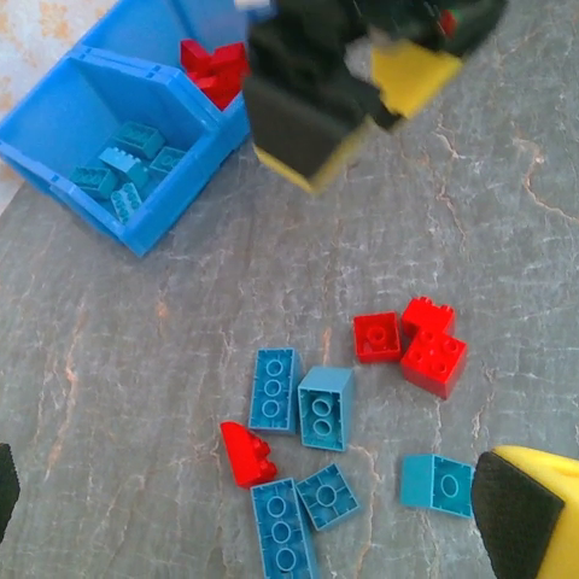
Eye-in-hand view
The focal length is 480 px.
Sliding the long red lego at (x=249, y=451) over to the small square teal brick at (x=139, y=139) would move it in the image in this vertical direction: up.
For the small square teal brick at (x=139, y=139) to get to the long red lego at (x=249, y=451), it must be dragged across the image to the right.
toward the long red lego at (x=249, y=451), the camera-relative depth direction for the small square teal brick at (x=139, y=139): closer
